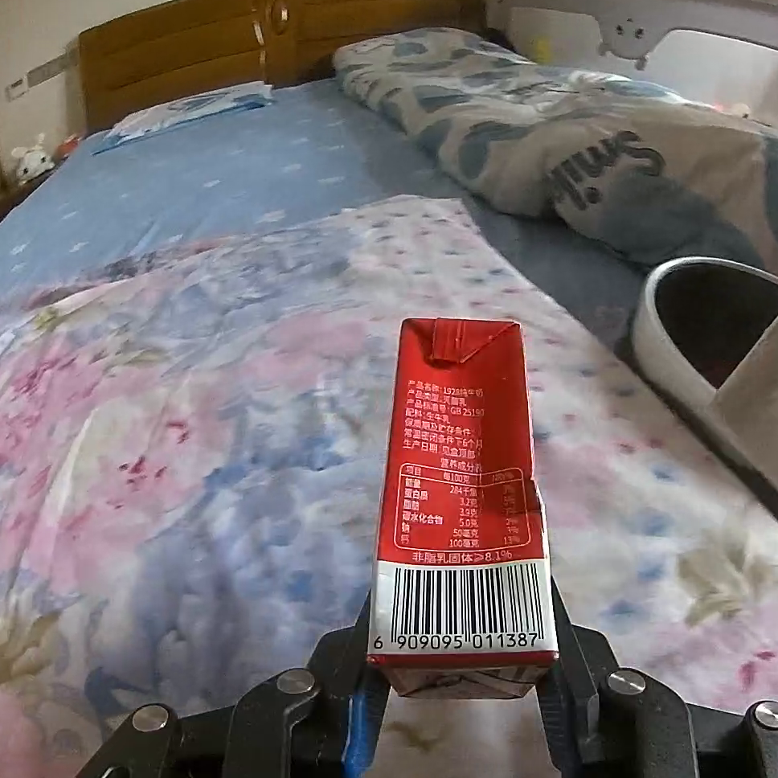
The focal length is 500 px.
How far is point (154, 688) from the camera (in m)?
0.139
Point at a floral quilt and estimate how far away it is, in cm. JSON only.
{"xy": [120, 499], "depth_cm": 19.1}
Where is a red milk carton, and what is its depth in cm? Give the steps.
Location: (458, 490)
Endpoints: (380, 505), (544, 512)
Size in the image = √((544 - 380)² + (512 - 505)²) = 164 px
Actual size ≈ 3.1 cm
Depth = focal length × actual size / size in the image = 500 × 3.1 / 164 = 9.5 cm
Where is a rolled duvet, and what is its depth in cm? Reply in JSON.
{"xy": [643, 170], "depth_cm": 40.1}
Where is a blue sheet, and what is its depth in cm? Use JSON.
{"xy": [225, 177], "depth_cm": 72.8}
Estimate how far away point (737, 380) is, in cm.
12.0
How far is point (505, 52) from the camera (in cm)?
136.6
